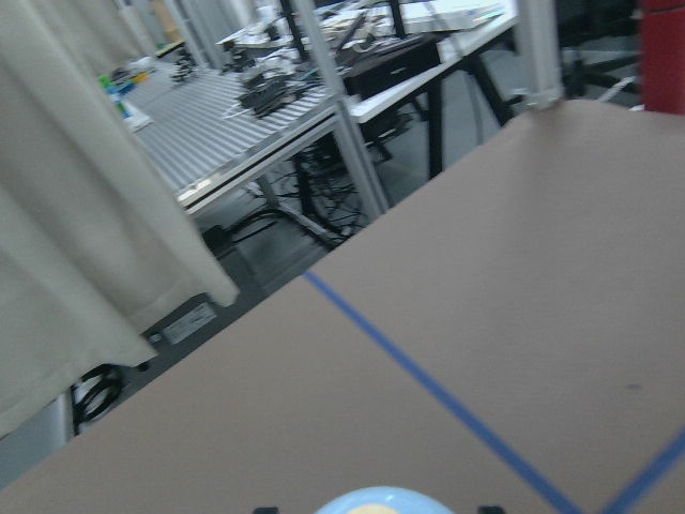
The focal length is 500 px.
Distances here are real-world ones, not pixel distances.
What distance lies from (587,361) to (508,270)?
0.120 metres

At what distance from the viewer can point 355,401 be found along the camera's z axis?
1.387ft

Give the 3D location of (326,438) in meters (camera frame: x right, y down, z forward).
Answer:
(-0.013, 0.147, 0.406)

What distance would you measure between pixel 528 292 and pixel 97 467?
1.439ft

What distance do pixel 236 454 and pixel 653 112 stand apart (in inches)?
22.19

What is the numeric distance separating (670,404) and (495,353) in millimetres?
122

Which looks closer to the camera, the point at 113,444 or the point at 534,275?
the point at 534,275

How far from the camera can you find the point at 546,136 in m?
0.597

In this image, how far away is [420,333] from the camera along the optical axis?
0.450 meters

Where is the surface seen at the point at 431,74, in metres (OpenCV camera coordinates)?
(0.199, -0.411, 1.105)

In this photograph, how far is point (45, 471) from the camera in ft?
1.655

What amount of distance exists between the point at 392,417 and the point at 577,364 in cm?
14.5

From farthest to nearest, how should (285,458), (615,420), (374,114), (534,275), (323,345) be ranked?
(374,114)
(323,345)
(534,275)
(285,458)
(615,420)

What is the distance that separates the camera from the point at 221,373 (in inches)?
20.25

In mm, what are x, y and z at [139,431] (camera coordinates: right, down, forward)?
(-203, 172, 497)

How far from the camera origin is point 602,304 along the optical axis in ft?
1.301

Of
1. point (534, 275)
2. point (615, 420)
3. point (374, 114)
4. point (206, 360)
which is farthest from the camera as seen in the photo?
point (374, 114)

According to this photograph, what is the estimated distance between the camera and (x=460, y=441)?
1.178 feet

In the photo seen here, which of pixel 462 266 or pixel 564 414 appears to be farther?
pixel 462 266

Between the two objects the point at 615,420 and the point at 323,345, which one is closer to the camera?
the point at 615,420

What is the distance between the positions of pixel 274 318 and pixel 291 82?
810 mm

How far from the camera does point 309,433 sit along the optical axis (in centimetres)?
41.7

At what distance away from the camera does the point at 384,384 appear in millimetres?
423
